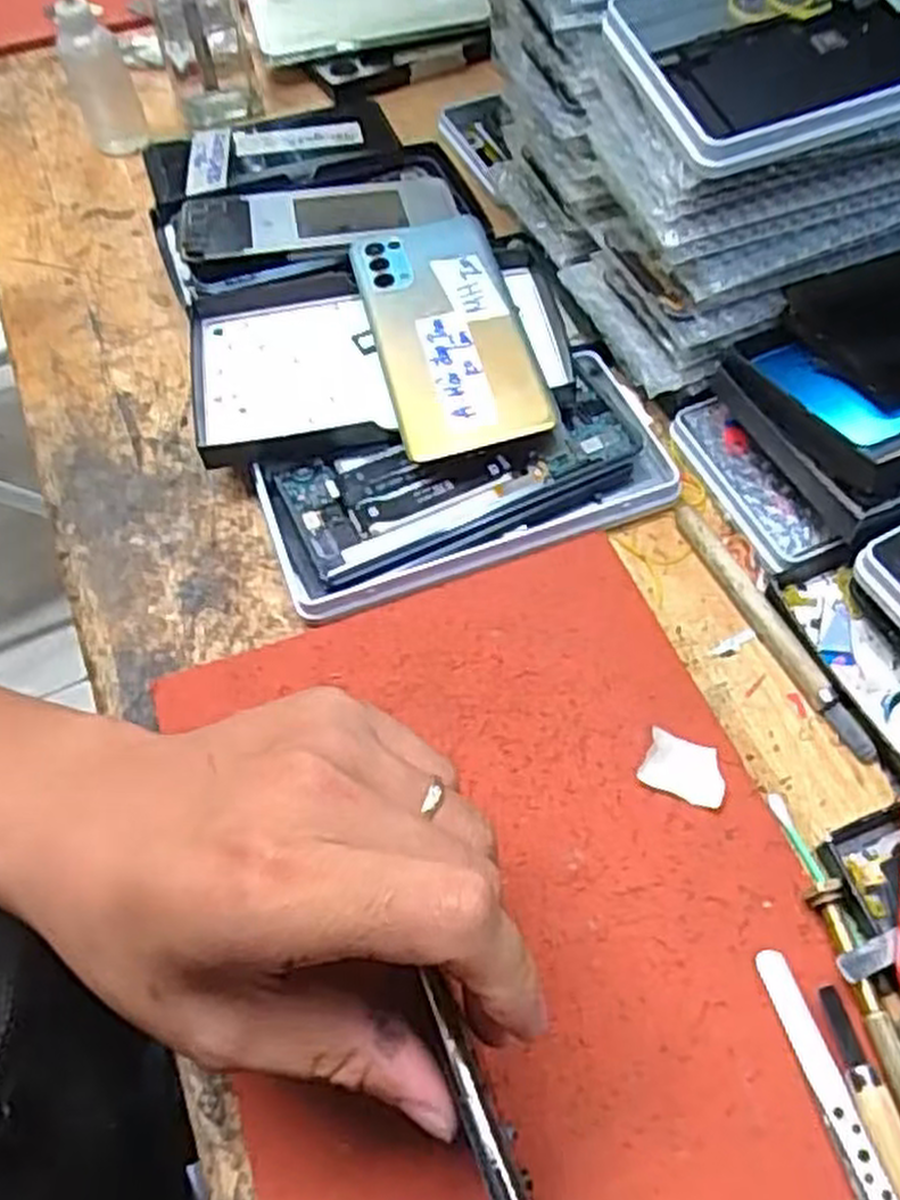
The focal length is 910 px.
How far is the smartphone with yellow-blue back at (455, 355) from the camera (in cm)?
44.8
